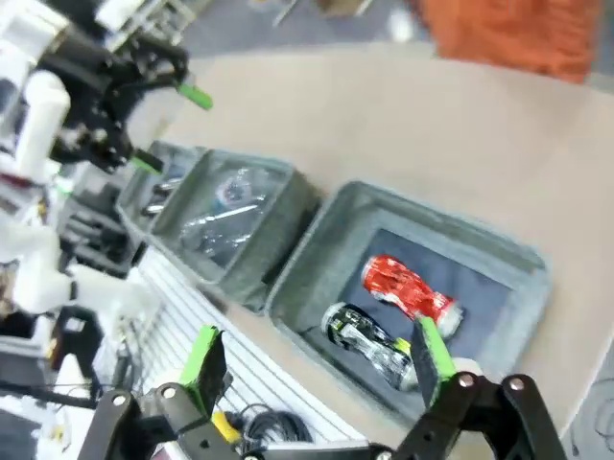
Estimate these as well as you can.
Query: What is the depth value of point (299, 286) (cm)? Just the number.
Result: 48
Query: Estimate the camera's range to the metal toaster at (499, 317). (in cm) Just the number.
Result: metal toaster not visible
Query: Say whether point (52, 443) is located less than 40 centimetres from the camera that shot this. (Y/N)
Result: N
Query: Point to any basket.
Result: (317, 250)
